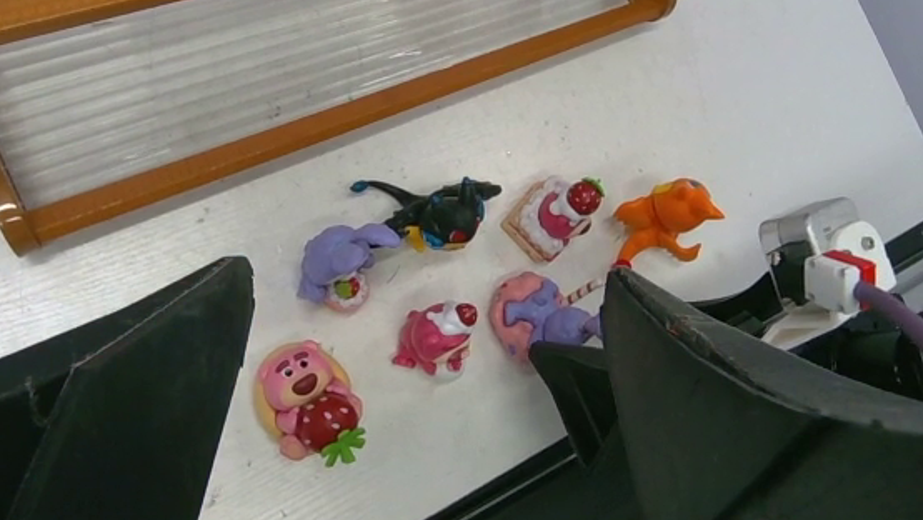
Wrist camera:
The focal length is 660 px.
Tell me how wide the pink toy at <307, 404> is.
4.9 cm
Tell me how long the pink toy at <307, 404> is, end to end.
7.1 cm
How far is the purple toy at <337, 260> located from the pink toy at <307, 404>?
7.7 cm
